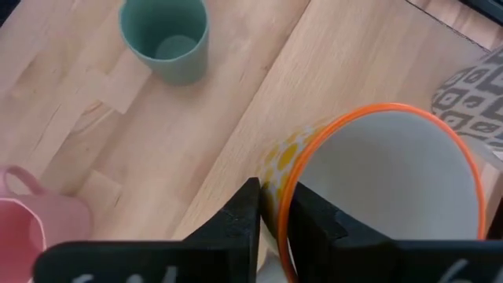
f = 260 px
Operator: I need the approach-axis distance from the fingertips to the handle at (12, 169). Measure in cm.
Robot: around 13.9 cm
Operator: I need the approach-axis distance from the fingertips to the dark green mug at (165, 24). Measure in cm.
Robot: around 25.0 cm
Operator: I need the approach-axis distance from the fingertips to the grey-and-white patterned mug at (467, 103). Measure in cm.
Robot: around 9.0 cm
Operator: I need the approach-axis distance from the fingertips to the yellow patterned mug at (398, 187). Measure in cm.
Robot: around 1.8 cm
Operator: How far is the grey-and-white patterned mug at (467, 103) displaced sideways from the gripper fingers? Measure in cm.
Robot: 14.9 cm to the right
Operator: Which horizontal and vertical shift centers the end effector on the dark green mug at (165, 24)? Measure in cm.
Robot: 11.6 cm to the left; 8.0 cm up
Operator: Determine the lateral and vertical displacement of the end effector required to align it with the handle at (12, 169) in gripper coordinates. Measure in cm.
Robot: 25.6 cm to the left; 6.3 cm down
